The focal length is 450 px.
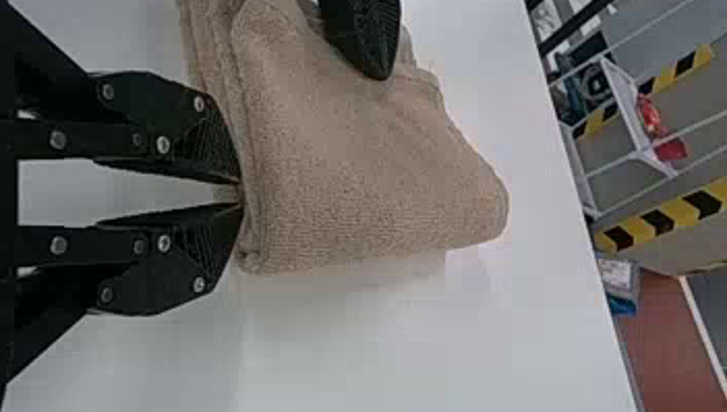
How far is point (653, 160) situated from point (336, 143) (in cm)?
186.0

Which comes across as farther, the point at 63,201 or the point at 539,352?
the point at 539,352

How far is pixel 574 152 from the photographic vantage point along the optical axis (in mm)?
2292

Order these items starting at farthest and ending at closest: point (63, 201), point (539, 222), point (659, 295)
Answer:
point (659, 295)
point (539, 222)
point (63, 201)

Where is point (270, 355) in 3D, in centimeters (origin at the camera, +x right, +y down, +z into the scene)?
(-4.6, 7.4, 22.9)

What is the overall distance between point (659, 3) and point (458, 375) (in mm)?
2573

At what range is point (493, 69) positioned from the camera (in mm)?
504

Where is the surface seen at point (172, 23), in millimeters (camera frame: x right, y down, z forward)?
(-120, -115, 287)

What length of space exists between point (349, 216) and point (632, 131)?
1832 millimetres

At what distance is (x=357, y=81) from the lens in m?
0.309

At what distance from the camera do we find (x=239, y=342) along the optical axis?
0.223 meters

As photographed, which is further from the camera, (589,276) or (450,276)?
(589,276)

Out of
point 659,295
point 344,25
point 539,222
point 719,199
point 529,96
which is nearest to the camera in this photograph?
point 344,25

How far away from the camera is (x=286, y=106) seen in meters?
0.253

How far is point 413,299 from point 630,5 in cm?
266.1

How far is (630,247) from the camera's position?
2.036 meters

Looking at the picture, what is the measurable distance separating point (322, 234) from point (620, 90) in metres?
2.014

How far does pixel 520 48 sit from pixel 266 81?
43.5cm

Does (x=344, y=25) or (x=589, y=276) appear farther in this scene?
(x=589, y=276)

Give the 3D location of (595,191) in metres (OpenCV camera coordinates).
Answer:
(1.157, -0.072, 2.160)

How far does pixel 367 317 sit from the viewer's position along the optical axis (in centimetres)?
26.9

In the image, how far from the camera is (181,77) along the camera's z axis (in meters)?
0.274

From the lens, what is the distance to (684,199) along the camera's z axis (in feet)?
5.939
